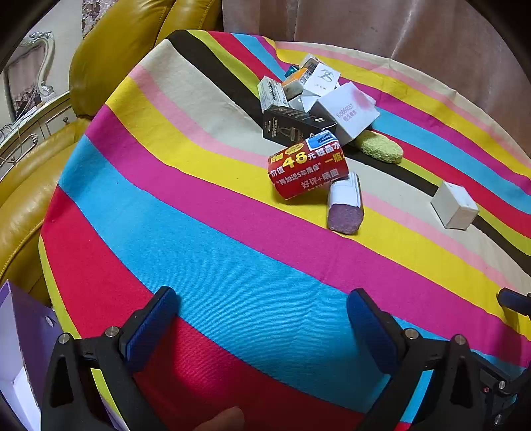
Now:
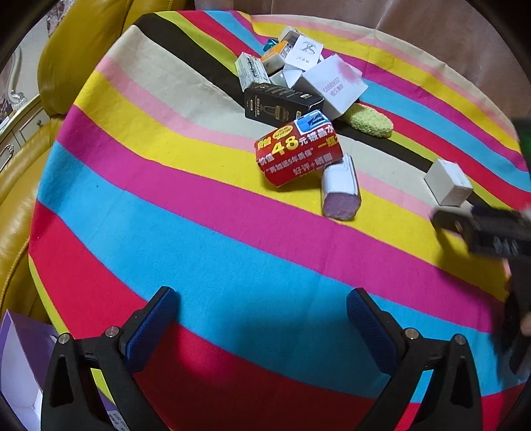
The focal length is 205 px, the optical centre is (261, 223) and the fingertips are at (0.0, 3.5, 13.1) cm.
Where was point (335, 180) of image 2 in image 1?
[340, 194]
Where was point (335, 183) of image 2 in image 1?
[339, 196]
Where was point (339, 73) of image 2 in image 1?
[352, 99]
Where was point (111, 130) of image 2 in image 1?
[137, 134]
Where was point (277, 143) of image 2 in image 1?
[288, 158]
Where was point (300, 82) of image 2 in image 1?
[316, 107]
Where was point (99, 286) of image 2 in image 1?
[106, 273]
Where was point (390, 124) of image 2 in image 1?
[400, 150]
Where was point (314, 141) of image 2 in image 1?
[321, 156]
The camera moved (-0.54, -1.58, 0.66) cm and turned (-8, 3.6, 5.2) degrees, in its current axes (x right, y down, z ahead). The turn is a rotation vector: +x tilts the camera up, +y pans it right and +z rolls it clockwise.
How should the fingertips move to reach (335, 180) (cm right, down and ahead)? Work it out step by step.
In image 1: (340, 194)
Lens distortion: small
With the camera's turn undone = (340, 194) rotated by (8, -3.6, -5.2) degrees = (324, 158)
Disparity in y = 158 - 180 = -22 px
Pixels from centre = 158 - 223 = -65 px
Depth = (focal length * move down - pixels from centre * move ahead) / disparity = (205 * (-1.58) - (-65) * 0.66) / (-22) = (-323.9 - (-42.9)) / (-22) = -281 / (-22) = 12.8 cm
Right of the camera ~ 4.9 cm
Down from the camera ~ -2.9 cm
From the fingertips = (right, down, depth) - fingertips = (4.9, -2.9, 12.8) - (0.0, 3.5, 13.1) = (4.9, -6.4, -0.3) cm
If I closed now, would that point be between the fingertips? no
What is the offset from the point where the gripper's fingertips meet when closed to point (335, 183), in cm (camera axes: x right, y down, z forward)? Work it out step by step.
In image 1: (339, 196)
Lens distortion: small
With the camera's turn undone = (339, 196) rotated by (8, -3.6, -5.2) degrees = (323, 161)
Disparity in y = 161 - 183 = -22 px
Pixels from centre = 161 - 223 = -62 px
Depth = (focal length * move down - pixels from centre * move ahead) / disparity = (205 * (-1.58) - (-62) * 0.66) / (-22) = (-323.9 - (-40.92)) / (-22) = -282.98 / (-22) = 12.9 cm
Right of the camera ~ 4.9 cm
Down from the camera ~ -2.7 cm
From the fingertips = (right, down, depth) - fingertips = (4.9, -2.7, 12.9) - (0.0, 3.5, 13.1) = (4.9, -6.2, -0.2) cm
If I closed now, would that point be between the fingertips? no
